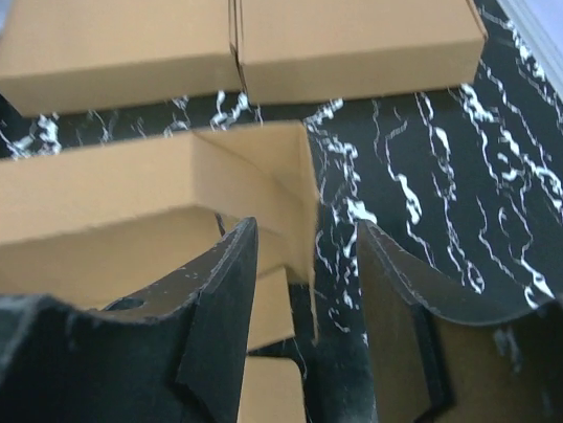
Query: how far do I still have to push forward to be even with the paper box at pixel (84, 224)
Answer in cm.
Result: The paper box at pixel (84, 224) is 3.2 cm ahead.
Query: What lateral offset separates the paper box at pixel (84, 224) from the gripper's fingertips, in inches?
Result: Looks like 4.4 in left.
